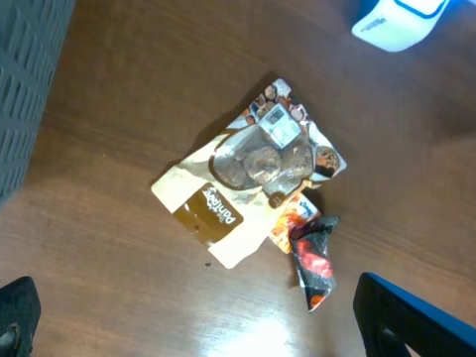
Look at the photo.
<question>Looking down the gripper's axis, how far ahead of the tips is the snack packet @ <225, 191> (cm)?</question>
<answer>29.8</answer>
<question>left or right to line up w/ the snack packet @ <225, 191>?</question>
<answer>right</answer>
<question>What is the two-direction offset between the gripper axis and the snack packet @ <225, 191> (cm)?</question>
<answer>3.3 to the right / 12.7 down</answer>
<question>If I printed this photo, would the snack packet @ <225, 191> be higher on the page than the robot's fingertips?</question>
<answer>yes</answer>
